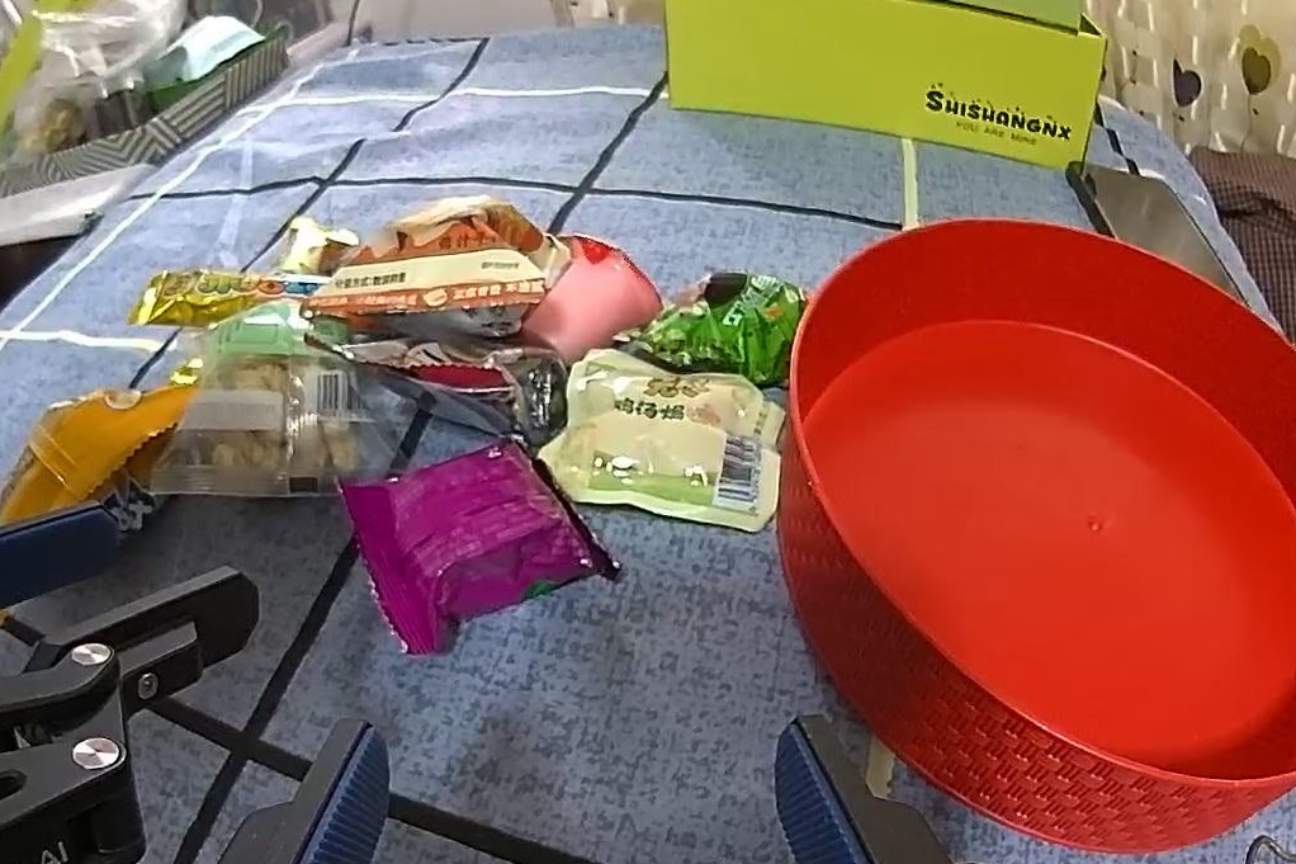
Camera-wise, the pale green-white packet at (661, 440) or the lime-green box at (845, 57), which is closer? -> The pale green-white packet at (661, 440) and the lime-green box at (845, 57) differ in depth, and the closer of them is the pale green-white packet.
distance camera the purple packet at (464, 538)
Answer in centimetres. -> The purple packet at (464, 538) lies at roughly 20.4 cm from the camera.
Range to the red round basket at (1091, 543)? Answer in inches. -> The range from the camera to the red round basket at (1091, 543) is 8.1 in.
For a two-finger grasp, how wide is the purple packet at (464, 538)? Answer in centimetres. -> The purple packet at (464, 538) is roughly 5.8 cm across.
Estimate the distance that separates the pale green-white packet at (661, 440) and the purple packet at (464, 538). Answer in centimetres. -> In the real scene, the pale green-white packet at (661, 440) and the purple packet at (464, 538) are separated by 6.7 cm, point to point.
